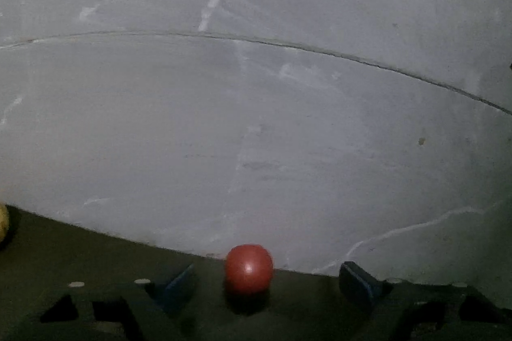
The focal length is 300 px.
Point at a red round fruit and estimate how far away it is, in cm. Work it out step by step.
Location: (249, 263)
Edges: (249, 244), (249, 294)
Span in pixels = 294 - 244 = 50 px
True span ≈ 3.1 cm
Distance = focal length * true span / span in pixels = 300 * 3.1 / 50 = 18.6 cm
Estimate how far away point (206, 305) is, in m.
0.175
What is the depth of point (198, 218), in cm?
19.1
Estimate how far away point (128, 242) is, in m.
0.200
